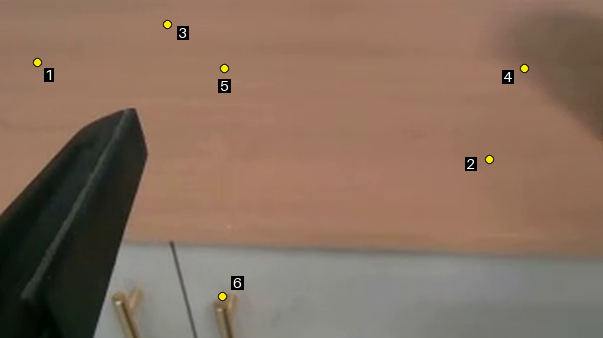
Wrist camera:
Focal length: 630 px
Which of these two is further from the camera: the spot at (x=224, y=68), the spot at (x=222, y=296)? The spot at (x=224, y=68) sits farther back.
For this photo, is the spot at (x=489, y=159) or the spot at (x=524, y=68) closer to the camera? The spot at (x=489, y=159) is closer to the camera.
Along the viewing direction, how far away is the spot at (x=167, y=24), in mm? 688mm, roughly.
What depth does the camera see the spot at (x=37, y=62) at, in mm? 633mm or so.
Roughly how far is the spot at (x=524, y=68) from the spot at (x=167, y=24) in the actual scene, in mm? Best guess: 380mm.
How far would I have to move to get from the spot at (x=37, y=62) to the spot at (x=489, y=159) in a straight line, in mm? Approximately 449mm.
